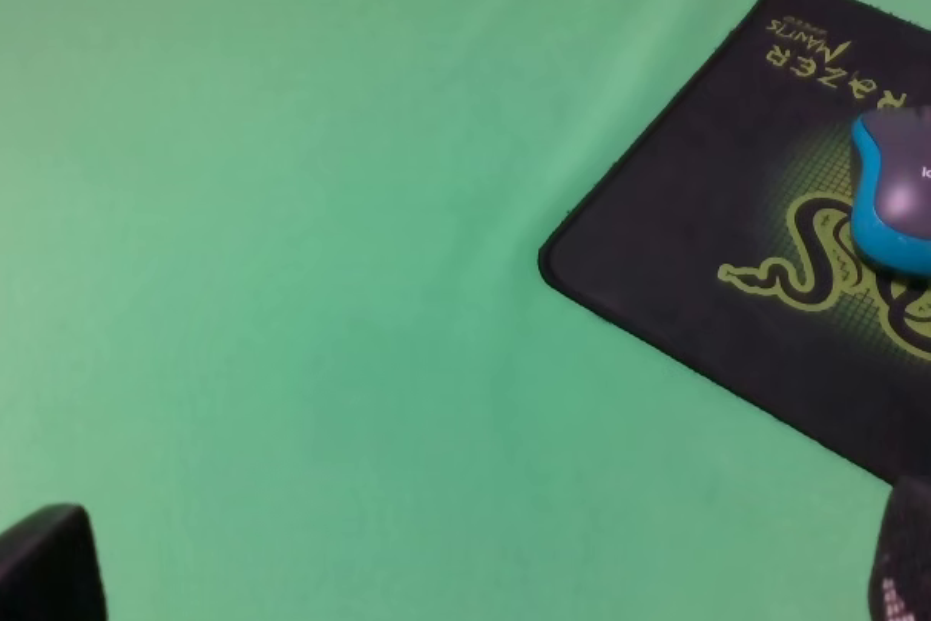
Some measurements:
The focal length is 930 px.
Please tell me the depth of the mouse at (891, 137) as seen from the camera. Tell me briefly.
Somewhere near 42.0 cm.
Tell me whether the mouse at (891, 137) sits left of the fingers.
No.
